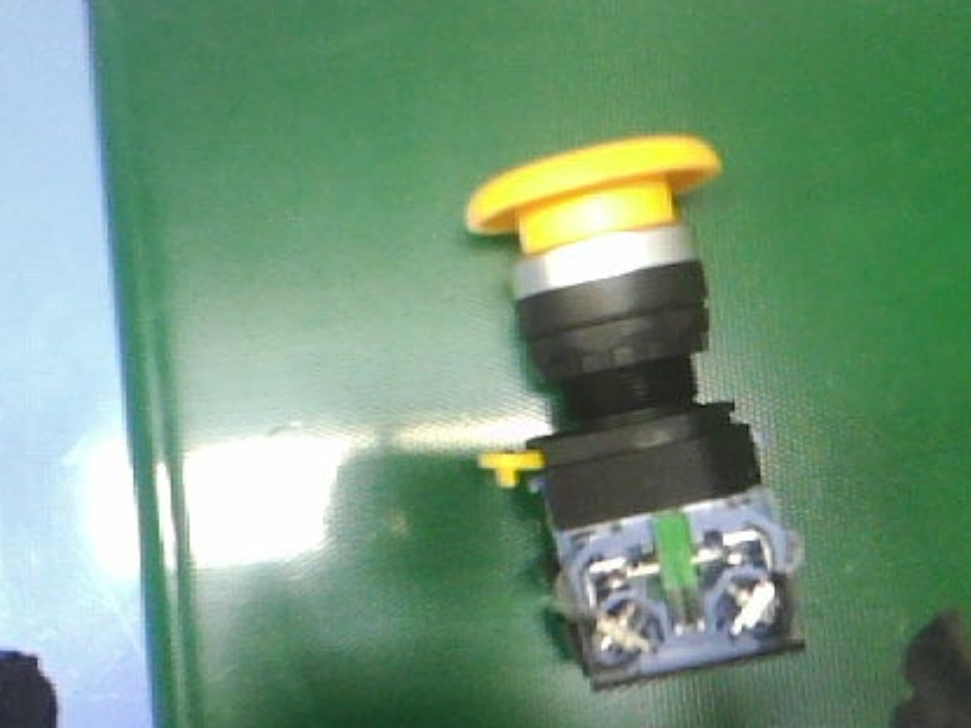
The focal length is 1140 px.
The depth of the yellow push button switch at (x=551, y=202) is 18.2 cm.
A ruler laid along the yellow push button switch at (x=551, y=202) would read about 4.2 cm.
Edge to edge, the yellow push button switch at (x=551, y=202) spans 1.3 cm.
